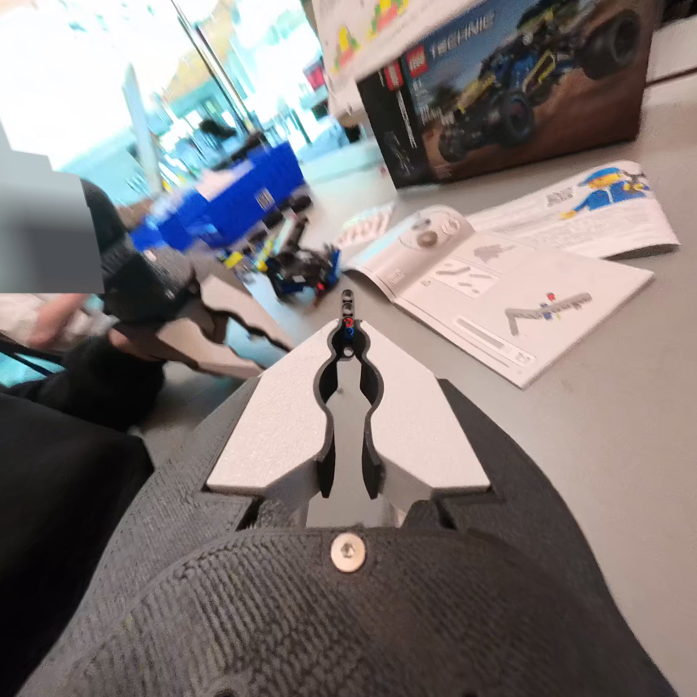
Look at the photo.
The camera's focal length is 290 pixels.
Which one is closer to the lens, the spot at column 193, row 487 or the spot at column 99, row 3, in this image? The spot at column 193, row 487
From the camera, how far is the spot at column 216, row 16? 3.72 metres
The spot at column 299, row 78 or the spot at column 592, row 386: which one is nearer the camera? The spot at column 592, row 386
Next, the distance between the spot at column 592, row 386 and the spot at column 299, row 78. 5.57 metres
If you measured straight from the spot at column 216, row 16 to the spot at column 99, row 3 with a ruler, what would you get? 1.48 metres
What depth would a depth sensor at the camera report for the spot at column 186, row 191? 0.90 metres
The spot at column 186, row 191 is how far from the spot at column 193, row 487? 1.09 metres
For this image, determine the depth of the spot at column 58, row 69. 3.78 metres
